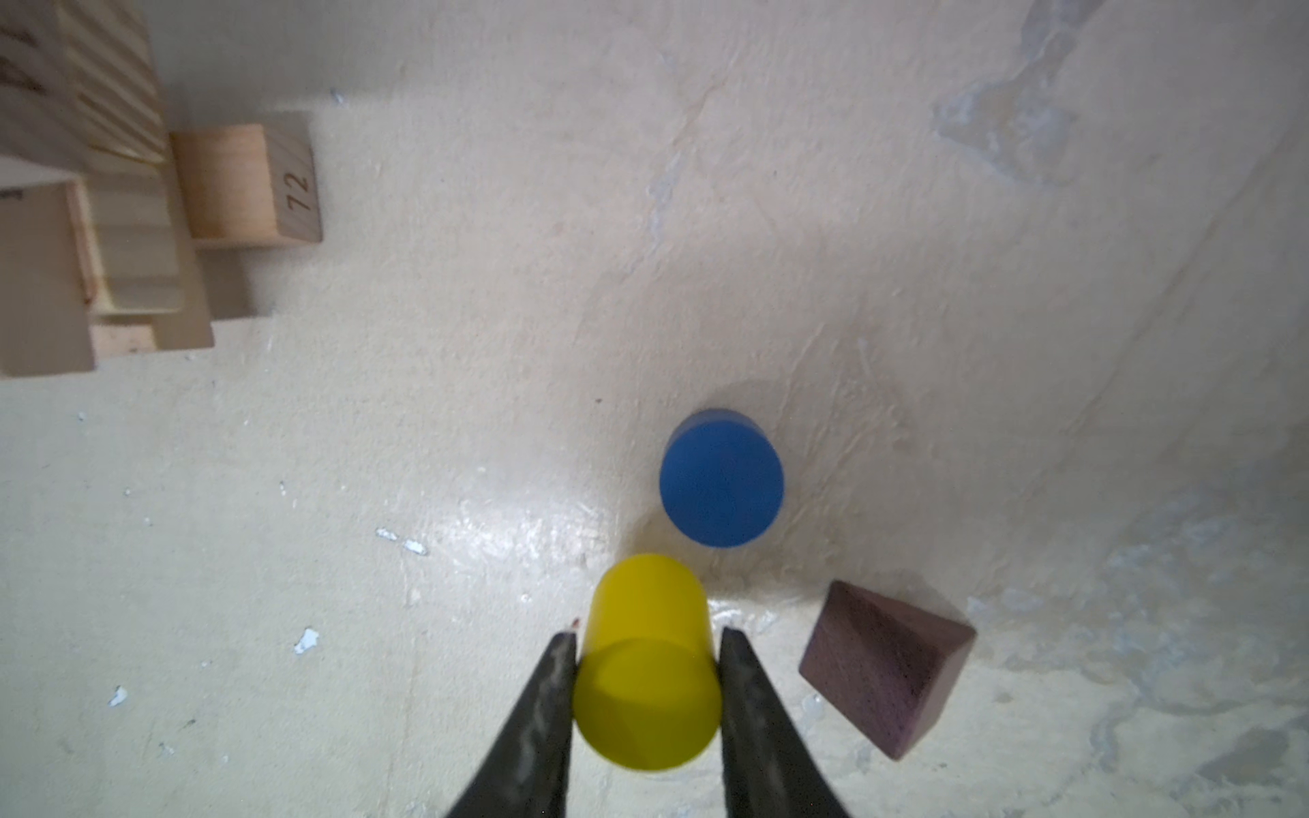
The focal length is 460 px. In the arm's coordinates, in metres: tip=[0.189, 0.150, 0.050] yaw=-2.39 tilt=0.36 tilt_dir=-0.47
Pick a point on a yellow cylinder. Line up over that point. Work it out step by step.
Yellow cylinder: at (648, 697)
Spot straight below the gripper: (642, 666)
Offset right in the image ≈ 0.002 m
Offset up in the image ≈ -0.001 m
Image right, in the arm's axes = (cos(yaw), sin(yaw)) = (cos(-2.39), sin(-2.39)) = (-0.731, -0.683)
Image up, in the arm's axes = (-sin(yaw), cos(yaw)) = (0.683, -0.731)
Move = offset right * image right + offset up * image up = 0.002 * (-0.731, -0.683) + (-0.001) * (0.683, -0.731) = (-0.002, -0.001) m
New position = tip + move = (0.189, 0.150) + (-0.002, -0.001) = (0.187, 0.149) m
Distance to move = sqrt((-0.002)^2 + (-0.001)^2) = 0.002 m
Lined up before moving (within 0.02 m)? 0.002 < 0.02, so yes
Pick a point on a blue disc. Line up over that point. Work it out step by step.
Blue disc: at (720, 475)
Spot straight below the gripper: (642, 666)
Offset right in the image ≈ 0.016 m
Offset up in the image ≈ 0.032 m
Image right, in the arm's axes = (cos(yaw), sin(yaw)) = (cos(-2.39), sin(-2.39)) = (-0.731, -0.683)
Image up, in the arm's axes = (-sin(yaw), cos(yaw)) = (0.683, -0.731)
Move = offset right * image right + offset up * image up = 0.016 * (-0.731, -0.683) + 0.032 * (0.683, -0.731) = (0.010, -0.034) m
New position = tip + move = (0.189, 0.150) + (0.010, -0.034) = (0.199, 0.116) m
Distance to move = sqrt(0.010^2 + (-0.034)^2) = 0.035 m
Lined up before moving (within 0.02 m)? 0.035 >= 0.02, so no
